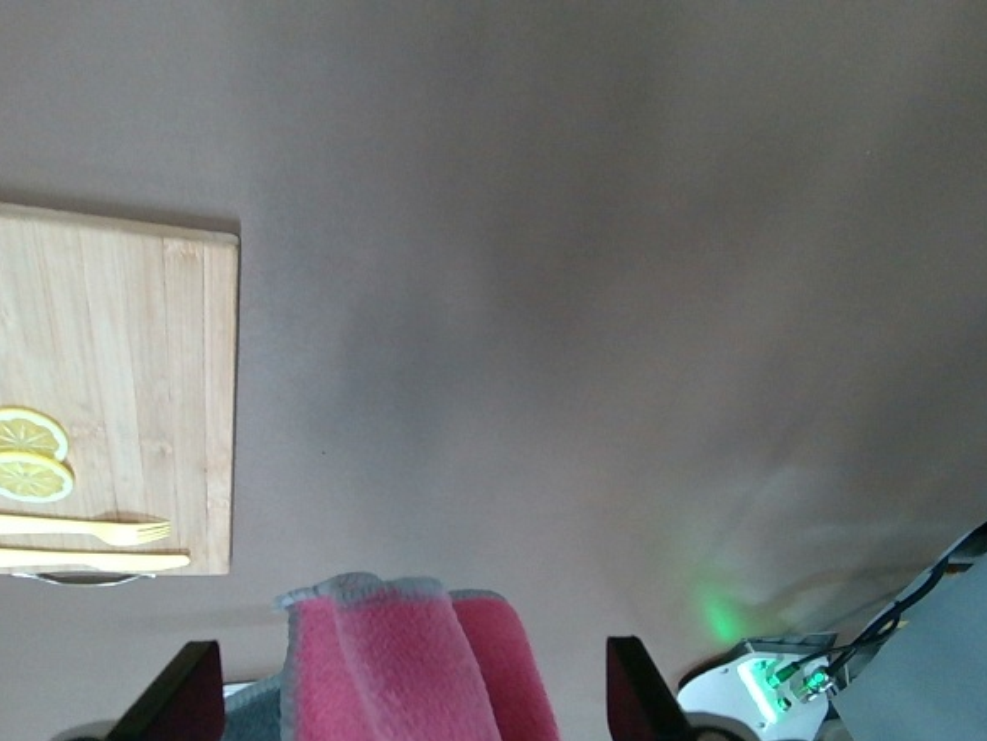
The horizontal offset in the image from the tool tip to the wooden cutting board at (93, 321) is 22 centimetres to the left.
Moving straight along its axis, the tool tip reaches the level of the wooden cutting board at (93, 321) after 26 centimetres.
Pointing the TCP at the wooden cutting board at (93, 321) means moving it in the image up.
